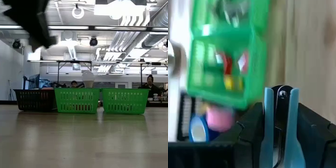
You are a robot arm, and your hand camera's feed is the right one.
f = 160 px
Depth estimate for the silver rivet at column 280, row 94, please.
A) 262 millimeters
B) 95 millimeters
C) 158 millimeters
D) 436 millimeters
B)
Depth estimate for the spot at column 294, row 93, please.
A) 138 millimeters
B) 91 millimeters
B)
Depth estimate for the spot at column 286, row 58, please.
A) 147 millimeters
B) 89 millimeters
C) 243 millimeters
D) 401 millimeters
C)
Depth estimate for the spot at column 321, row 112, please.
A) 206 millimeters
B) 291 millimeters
A)
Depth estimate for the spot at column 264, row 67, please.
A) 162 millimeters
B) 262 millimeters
B)
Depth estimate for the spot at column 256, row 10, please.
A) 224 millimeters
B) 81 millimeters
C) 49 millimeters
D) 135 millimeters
A)
